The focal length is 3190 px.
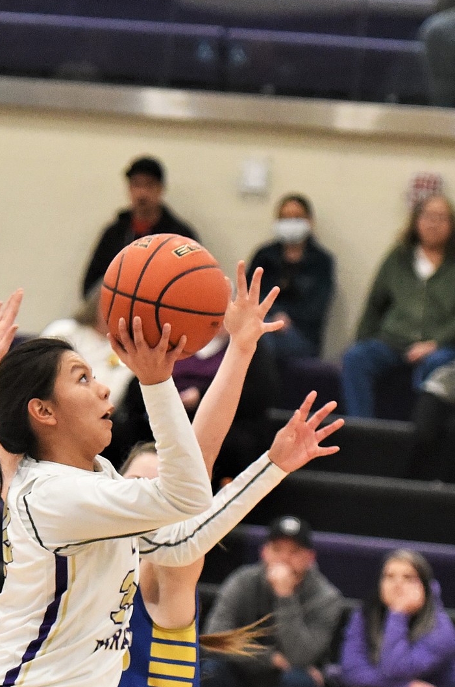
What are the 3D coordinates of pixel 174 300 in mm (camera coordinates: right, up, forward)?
(-108, 88, 6484)

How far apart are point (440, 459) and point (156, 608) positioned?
28.1 feet

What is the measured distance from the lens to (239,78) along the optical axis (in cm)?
1777

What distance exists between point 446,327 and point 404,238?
70cm

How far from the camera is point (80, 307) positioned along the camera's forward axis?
17.8m

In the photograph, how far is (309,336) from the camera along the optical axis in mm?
17110

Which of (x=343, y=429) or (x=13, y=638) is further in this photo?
(x=343, y=429)

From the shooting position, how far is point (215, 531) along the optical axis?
6.55m

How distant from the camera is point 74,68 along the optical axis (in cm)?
1799

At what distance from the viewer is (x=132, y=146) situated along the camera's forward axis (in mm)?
18194

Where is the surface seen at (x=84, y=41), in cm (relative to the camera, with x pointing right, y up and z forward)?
(-80, 169, 1784)

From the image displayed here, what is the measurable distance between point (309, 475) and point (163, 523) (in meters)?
9.70

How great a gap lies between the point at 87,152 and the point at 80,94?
0.38m

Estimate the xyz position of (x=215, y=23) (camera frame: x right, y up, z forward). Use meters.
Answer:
(-0.06, 1.77, 17.61)

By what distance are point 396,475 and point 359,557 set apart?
1.25 meters

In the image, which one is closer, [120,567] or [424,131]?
[120,567]

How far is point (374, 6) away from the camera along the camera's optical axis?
1705 centimetres

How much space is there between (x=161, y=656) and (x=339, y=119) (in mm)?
10785

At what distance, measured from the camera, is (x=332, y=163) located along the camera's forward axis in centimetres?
1787

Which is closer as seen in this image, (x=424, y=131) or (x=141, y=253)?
(x=141, y=253)

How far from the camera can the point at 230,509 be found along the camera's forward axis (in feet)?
21.3
